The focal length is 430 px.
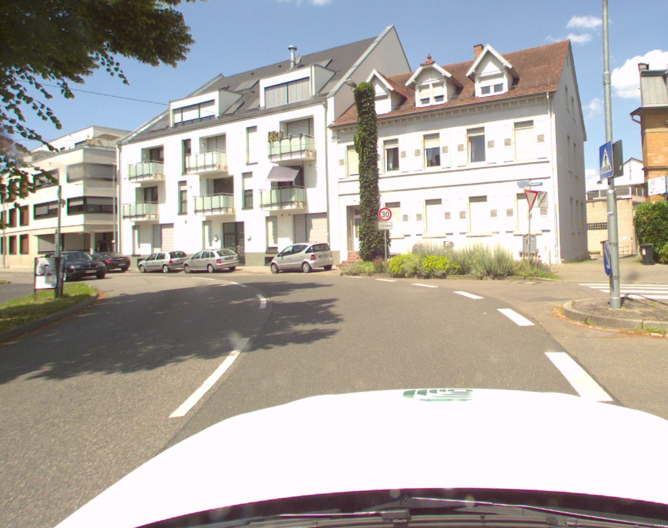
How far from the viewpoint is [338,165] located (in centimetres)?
2660

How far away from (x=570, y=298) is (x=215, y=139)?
30.8 m

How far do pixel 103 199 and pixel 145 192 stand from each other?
7.61 metres

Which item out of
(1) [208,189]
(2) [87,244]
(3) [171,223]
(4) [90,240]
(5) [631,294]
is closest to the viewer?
(5) [631,294]

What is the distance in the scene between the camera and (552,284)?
1188 cm

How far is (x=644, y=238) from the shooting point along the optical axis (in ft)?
55.8

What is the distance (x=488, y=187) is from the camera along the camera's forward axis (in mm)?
21078

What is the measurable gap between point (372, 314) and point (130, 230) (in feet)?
118

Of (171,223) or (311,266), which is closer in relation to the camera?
(311,266)

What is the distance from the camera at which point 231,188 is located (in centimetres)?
3344

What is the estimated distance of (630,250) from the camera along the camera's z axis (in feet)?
119

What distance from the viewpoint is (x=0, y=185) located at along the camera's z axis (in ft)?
35.6

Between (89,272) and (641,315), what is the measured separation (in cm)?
2789

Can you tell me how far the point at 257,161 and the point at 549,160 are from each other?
19524mm

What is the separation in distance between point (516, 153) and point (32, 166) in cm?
1842

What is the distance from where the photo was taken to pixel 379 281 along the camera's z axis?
51.8ft

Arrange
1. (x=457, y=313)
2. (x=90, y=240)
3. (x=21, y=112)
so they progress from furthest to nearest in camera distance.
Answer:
(x=90, y=240) → (x=21, y=112) → (x=457, y=313)

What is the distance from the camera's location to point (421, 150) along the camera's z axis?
2326cm

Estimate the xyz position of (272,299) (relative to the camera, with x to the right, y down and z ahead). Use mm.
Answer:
(-1416, 852, 11762)

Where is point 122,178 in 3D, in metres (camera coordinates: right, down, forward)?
(-16.85, -7.16, 40.22)

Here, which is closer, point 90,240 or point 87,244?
point 90,240

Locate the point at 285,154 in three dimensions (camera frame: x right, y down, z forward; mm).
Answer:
(-2823, -6832, 28157)

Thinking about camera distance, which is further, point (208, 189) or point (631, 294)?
point (208, 189)
